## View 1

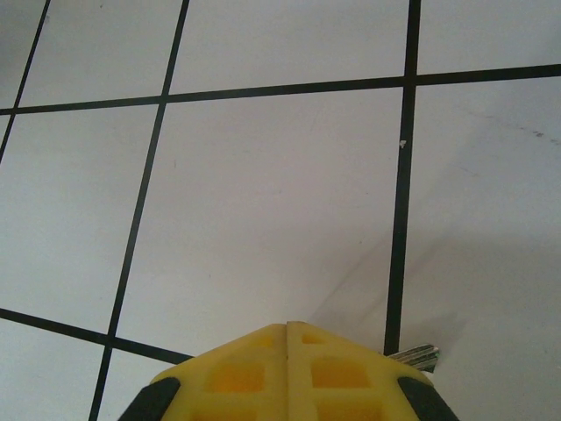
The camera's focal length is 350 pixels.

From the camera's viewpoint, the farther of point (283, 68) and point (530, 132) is point (283, 68).
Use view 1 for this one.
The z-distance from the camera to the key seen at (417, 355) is 3.7 in.
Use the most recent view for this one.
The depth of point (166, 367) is 4.7 in.
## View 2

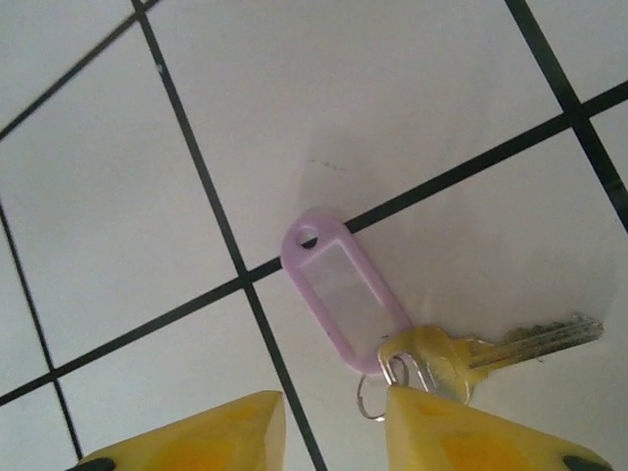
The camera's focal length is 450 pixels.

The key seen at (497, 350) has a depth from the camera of 4.3 in.
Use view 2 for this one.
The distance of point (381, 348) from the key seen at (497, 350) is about 1.2 in.
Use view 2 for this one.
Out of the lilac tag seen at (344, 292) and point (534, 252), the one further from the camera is the lilac tag seen at (344, 292).
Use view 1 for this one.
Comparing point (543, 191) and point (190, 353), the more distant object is point (190, 353).
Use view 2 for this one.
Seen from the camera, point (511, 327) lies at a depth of 4.3 in.
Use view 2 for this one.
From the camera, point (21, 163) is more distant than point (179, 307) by 1.3 in.
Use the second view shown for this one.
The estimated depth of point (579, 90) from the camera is 4.0 in.
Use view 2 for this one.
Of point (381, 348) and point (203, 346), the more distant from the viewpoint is point (203, 346).
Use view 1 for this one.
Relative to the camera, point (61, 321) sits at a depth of 5.5 in.
